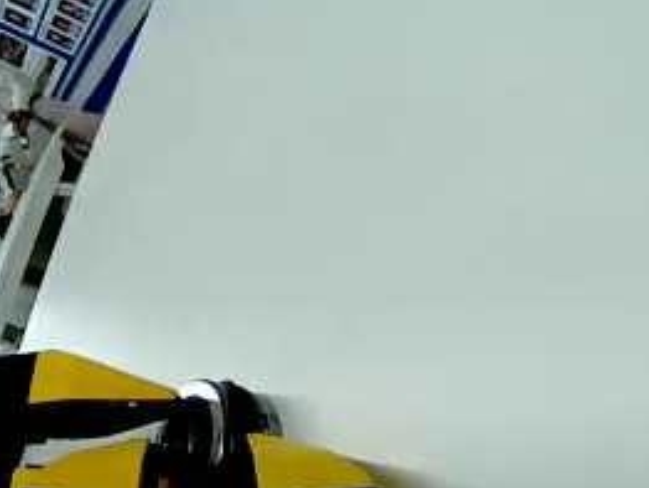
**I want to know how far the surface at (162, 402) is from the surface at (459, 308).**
About 8.6 centimetres.

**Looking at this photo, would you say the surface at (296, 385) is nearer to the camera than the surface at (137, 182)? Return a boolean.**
True

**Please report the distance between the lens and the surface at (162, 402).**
About 14.0 centimetres.

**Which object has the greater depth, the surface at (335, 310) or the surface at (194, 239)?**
The surface at (194, 239).

